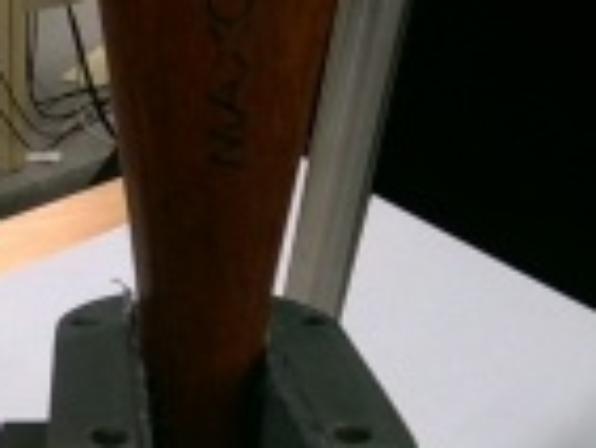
Q: Which lies at a shorter distance from the camera: pixel (2,395) or the spot seen at (226,133)?
A: The spot seen at (226,133).
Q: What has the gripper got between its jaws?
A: A brown wooden handle
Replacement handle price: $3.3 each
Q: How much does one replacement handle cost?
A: One replacement handle costs $3.3.
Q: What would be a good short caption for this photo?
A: Gripper holding a wooden handle
Q: Which has the larger depth value, pixel (255,441) or pixel (226,6)?
A: Pixel (255,441).
Q: which of pixel (471,323) and pixel (78,150) does the camera see from farther away
A: Pixel (78,150).
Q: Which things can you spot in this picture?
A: There are dark gripper jaws, a brown wooden handle with dark lettering, a grey metal bar, a white surface and some cables in the background.
Q: I want to know how far pixel (78,420) is from the camera. Report lengths in m.
A: 0.079 m.
